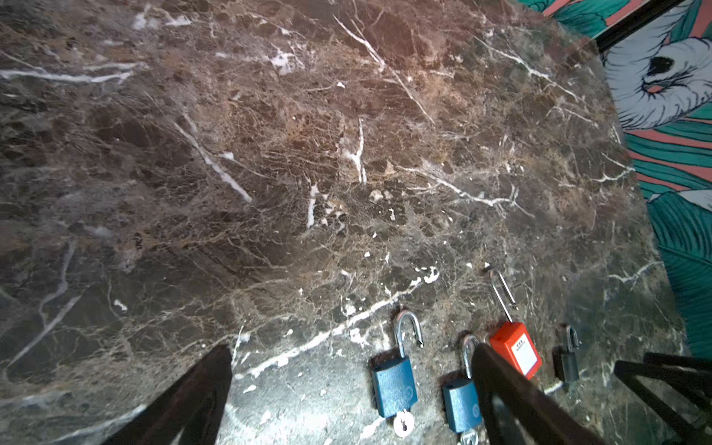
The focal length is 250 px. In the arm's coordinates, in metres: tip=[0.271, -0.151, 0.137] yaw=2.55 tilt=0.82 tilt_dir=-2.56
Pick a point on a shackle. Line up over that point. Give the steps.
Shackle: at (404, 314)
Going straight down, the gripper lands at: (287, 321)
Error right in the image ≈ 0.109 m
Error up in the image ≈ 0.001 m
Image right, in the arm's axes = (cos(yaw), sin(yaw)) = (cos(2.55), sin(2.55)) = (-0.830, 0.558)
Image up, in the arm's axes = (-sin(yaw), cos(yaw)) = (-0.558, -0.830)
Move = error right * image right + error up * image up = 0.109 * (-0.830, 0.558) + 0.001 * (-0.558, -0.830) = (-0.091, 0.060) m
Target = tip + move = (0.271, -0.151) + (-0.091, 0.060) = (0.180, -0.091) m
Distance to move = sqrt((-0.091)^2 + 0.060^2) = 0.109 m
Lined up before moving (within 0.02 m)? 0.109 >= 0.02, so no
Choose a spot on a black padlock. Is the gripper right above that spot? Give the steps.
Black padlock: at (564, 360)
Going straight down, the gripper lands at: (287, 321)
Error right in the image ≈ 0.336 m
Error up in the image ≈ -0.057 m
Image right, in the arm's axes = (cos(yaw), sin(yaw)) = (cos(2.55), sin(2.55)) = (-0.830, 0.558)
Image up, in the arm's axes = (-sin(yaw), cos(yaw)) = (-0.558, -0.830)
Move = error right * image right + error up * image up = 0.336 * (-0.830, 0.558) + (-0.057) * (-0.558, -0.830) = (-0.247, 0.235) m
Target = tip + move = (0.271, -0.151) + (-0.247, 0.235) = (0.024, 0.084) m
Distance to move = sqrt((-0.247)^2 + 0.235^2) = 0.341 m
Lined up (within 0.02 m)? 0.341 >= 0.02, so no
